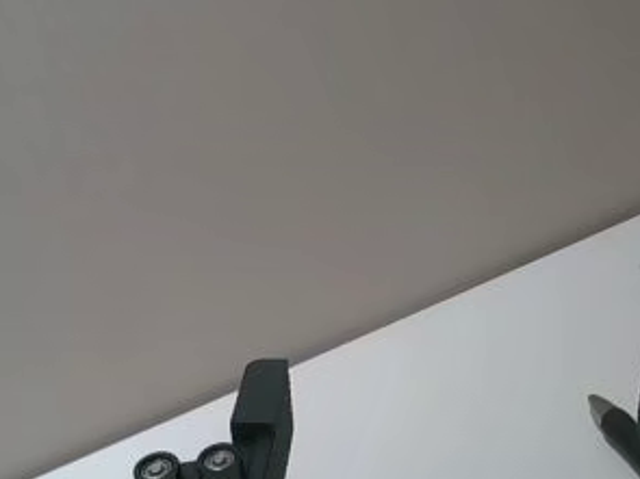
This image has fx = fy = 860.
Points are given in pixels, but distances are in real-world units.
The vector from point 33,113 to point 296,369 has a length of 167 mm.
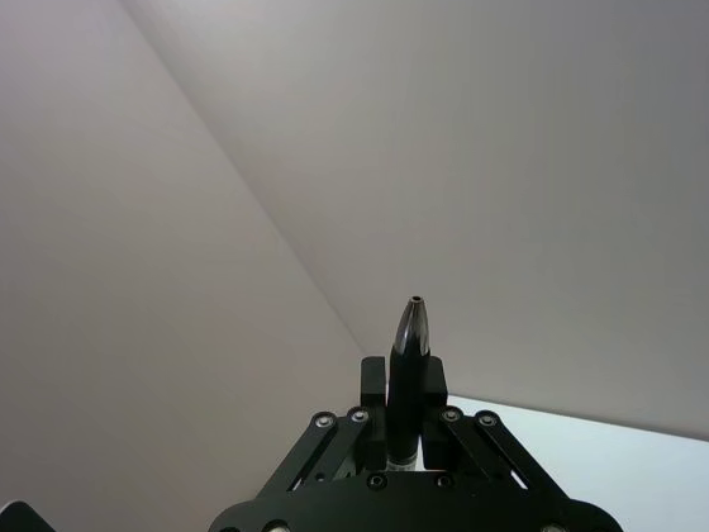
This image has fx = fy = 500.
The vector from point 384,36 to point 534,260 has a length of 241 mm.
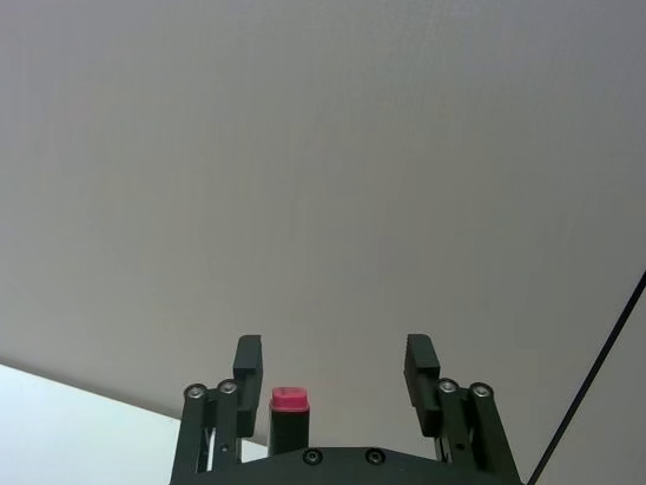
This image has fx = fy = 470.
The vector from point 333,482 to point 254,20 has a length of 206 mm.
